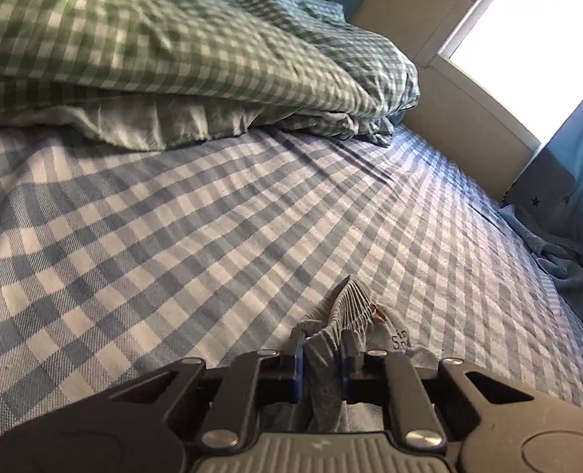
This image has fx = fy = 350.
Give the depth of pixel [107, 2] relative to the camera. Answer: 21.6 centimeters
Depth of pixel [413, 153] from the viewer? Answer: 85.5 centimeters
For the log: distance between pixel [413, 153] and pixel [107, 2]? Answer: 79.9 centimeters
hey which is further back, pixel [243, 322] or pixel [180, 120] Answer: pixel [180, 120]
please estimate depth for pixel [261, 117] Answer: 43.1 centimeters
Depth estimate for pixel [323, 89], please. Answer: 44.5 centimeters
